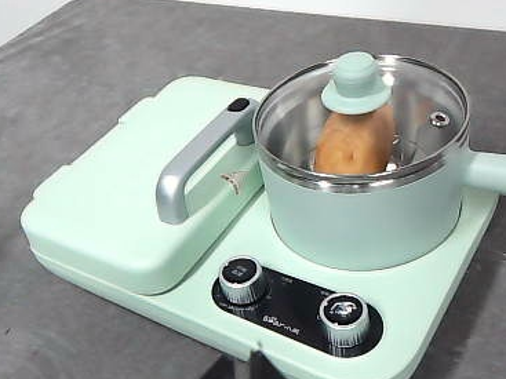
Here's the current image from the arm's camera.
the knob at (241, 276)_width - 3.4 centimeters.
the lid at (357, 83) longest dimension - 15.3 centimeters.
